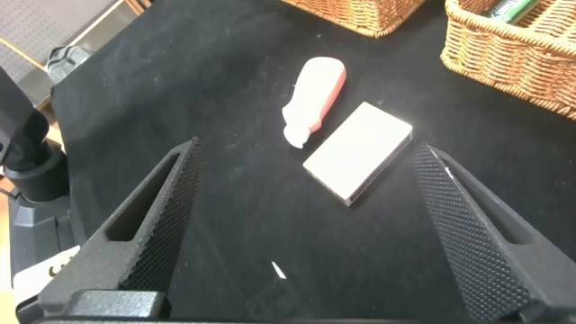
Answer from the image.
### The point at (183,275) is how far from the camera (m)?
0.314 metres

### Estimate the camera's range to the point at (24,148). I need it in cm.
44.1 centimetres

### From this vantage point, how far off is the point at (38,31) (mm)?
2077 millimetres

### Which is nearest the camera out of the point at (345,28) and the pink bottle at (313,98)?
the pink bottle at (313,98)

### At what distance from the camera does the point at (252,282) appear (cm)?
28.2 centimetres

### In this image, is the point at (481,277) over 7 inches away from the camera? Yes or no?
no

